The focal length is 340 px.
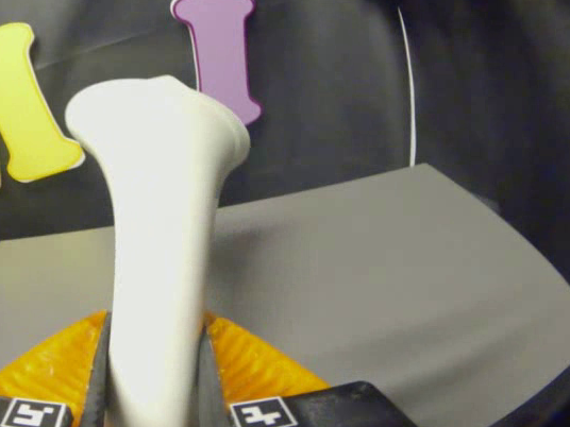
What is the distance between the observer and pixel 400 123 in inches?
23.42

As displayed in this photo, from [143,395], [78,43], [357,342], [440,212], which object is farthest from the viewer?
[78,43]

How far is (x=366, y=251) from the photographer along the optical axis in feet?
0.815

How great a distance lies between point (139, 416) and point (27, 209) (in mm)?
577

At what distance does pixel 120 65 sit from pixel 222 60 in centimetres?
16.4

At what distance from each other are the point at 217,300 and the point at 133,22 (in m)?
0.473

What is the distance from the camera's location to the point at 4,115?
1.307ft

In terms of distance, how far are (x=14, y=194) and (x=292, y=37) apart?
58.2 centimetres

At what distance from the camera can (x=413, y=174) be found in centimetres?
33.7

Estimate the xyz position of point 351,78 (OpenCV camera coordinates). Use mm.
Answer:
(129, -249, 533)

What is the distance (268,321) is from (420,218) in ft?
0.515

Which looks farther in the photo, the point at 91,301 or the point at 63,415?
the point at 91,301

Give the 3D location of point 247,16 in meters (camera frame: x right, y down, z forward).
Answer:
(-0.033, -0.352, 0.459)

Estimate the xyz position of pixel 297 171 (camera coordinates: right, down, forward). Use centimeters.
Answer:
(2.4, -8.5, 61.8)

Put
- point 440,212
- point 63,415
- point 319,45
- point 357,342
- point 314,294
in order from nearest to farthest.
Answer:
1. point 63,415
2. point 357,342
3. point 314,294
4. point 440,212
5. point 319,45

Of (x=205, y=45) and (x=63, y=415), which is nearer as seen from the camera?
(x=63, y=415)

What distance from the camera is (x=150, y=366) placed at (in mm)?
103

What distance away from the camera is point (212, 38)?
0.462 meters

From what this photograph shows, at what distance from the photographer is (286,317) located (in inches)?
8.00

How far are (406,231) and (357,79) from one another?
0.384 m

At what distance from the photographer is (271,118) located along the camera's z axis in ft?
1.825

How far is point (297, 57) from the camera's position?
50.6 centimetres

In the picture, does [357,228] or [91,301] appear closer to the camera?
[91,301]
